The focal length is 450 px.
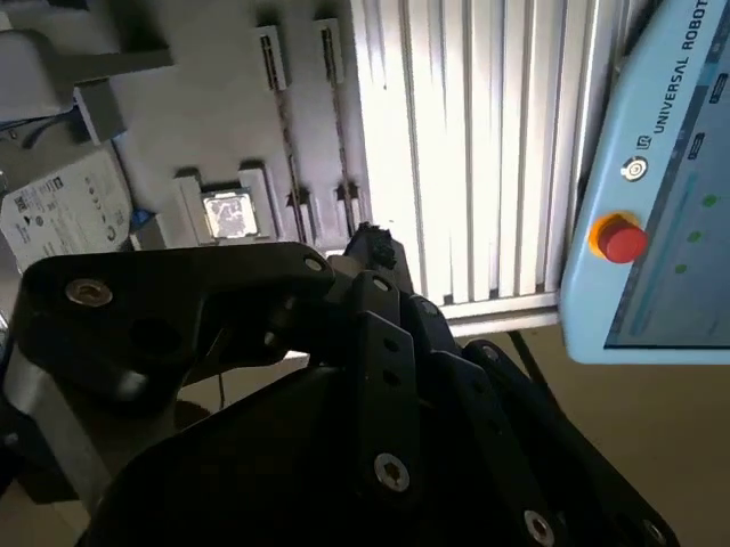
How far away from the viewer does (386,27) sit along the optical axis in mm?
285

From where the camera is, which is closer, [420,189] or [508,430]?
[508,430]

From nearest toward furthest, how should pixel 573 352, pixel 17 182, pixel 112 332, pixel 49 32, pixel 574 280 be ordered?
pixel 112 332 → pixel 17 182 → pixel 49 32 → pixel 574 280 → pixel 573 352

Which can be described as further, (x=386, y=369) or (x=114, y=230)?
(x=114, y=230)

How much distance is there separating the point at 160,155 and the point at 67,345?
28.4 centimetres

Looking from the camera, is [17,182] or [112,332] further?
[17,182]

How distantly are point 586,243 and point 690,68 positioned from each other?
123 millimetres

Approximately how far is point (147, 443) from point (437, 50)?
29.7cm

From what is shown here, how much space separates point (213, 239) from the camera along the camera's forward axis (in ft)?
1.109

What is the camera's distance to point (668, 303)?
362 mm

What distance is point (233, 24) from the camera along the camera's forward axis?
10.86 inches

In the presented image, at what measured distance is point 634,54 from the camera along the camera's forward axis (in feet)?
0.900

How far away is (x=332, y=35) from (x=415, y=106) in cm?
7.5

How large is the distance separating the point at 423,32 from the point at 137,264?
0.883 ft

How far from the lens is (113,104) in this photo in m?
0.291

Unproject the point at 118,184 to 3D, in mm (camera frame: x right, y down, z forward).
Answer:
(-168, -61, 306)

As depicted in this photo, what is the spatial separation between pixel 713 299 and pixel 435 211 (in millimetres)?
240

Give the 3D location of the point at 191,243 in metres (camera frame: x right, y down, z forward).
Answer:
(-0.132, -0.022, 0.344)

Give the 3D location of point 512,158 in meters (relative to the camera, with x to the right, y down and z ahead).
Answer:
(0.109, -0.083, 0.330)

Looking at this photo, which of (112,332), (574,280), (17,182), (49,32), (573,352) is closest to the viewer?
(112,332)

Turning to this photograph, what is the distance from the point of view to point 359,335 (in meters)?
0.090

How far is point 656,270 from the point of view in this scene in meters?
0.347

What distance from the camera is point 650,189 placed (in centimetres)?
31.2
